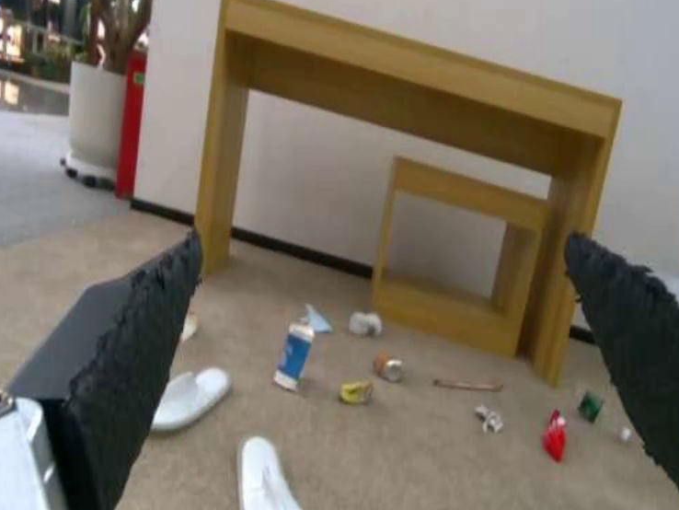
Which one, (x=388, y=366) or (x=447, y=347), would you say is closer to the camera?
(x=388, y=366)

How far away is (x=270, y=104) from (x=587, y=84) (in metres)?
1.482

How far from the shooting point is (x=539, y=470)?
106.3 centimetres

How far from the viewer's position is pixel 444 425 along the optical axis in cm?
114.1

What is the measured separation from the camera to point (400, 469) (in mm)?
953

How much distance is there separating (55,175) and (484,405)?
2362mm

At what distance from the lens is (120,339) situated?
8.1cm

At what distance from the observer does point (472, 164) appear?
2.119 metres

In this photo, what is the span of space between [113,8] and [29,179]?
0.805 m

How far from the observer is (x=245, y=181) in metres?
2.169

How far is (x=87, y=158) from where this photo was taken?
2.371 meters

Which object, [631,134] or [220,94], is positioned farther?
[631,134]

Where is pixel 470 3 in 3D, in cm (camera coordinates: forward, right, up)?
(199.1, 59.3, 85.7)

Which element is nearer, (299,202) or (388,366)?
(388,366)

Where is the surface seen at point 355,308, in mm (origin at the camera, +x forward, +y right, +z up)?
(1751, 61, -159)

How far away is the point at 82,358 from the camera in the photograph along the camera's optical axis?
2.99 inches

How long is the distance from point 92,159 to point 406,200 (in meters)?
1.661

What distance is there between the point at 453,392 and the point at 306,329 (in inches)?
19.20

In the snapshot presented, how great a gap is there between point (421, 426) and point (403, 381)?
0.190 metres

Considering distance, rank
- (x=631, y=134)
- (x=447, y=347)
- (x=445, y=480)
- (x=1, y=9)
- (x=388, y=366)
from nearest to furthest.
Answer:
(x=445, y=480) → (x=388, y=366) → (x=447, y=347) → (x=631, y=134) → (x=1, y=9)

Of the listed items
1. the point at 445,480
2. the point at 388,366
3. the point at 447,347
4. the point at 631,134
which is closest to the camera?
the point at 445,480

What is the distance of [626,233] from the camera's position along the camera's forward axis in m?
2.085

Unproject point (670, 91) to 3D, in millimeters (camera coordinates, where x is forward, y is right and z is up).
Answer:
(1984, 1518, 563)
